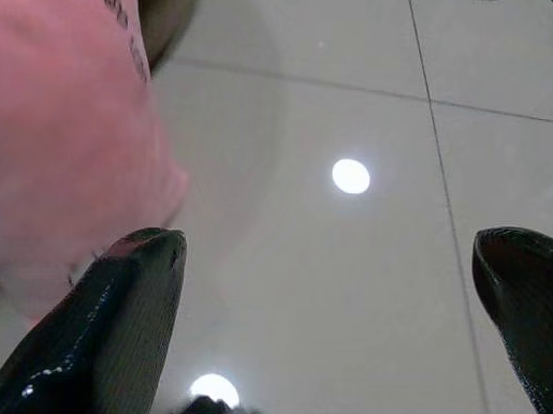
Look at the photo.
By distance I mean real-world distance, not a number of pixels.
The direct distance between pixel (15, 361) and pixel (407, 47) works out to 93 cm.
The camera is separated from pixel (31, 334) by 6 cm.
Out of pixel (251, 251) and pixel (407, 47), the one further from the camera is pixel (407, 47).
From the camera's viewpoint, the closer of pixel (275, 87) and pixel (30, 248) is pixel (30, 248).
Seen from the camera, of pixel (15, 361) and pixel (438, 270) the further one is pixel (438, 270).
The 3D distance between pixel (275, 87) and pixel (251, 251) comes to 32 cm.
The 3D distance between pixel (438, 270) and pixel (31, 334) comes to 68 cm.
